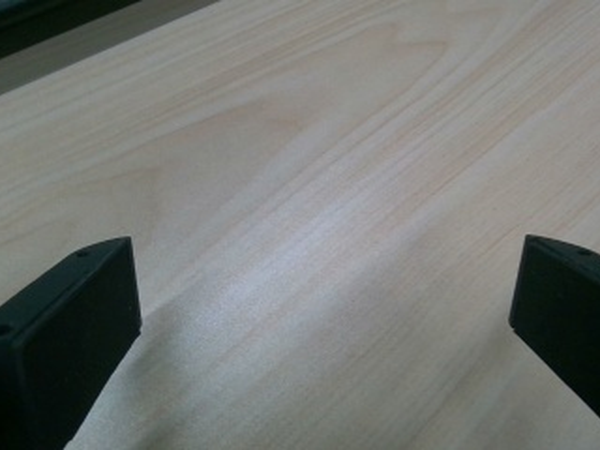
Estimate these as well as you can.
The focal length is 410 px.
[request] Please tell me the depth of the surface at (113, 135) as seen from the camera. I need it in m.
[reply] 0.161 metres
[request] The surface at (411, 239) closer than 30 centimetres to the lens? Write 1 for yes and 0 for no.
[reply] 1
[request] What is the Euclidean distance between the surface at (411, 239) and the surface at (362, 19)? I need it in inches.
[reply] 5.0 inches
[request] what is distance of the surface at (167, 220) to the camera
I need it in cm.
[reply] 14.5 centimetres
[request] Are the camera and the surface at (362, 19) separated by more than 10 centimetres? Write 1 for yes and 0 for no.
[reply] 1
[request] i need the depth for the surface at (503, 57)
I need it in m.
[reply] 0.208 metres
